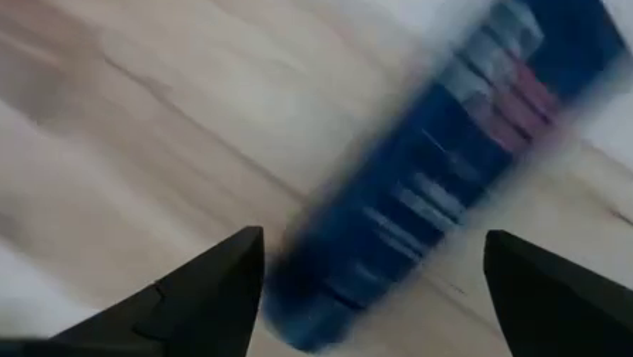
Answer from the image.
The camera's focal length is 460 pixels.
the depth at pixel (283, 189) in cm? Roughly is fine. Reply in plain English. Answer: 14 centimeters or so.
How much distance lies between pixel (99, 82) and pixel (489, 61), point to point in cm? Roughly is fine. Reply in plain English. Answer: The distance is about 12 centimeters.
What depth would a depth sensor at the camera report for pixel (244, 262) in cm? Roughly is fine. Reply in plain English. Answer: Roughly 9 centimeters.
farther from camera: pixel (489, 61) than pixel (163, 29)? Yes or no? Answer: No
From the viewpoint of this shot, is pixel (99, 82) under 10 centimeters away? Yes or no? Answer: No
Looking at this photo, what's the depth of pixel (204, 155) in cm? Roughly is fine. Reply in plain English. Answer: Roughly 14 centimeters from the viewpoint.
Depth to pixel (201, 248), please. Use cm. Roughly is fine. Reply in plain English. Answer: Estimated at 15 centimeters.
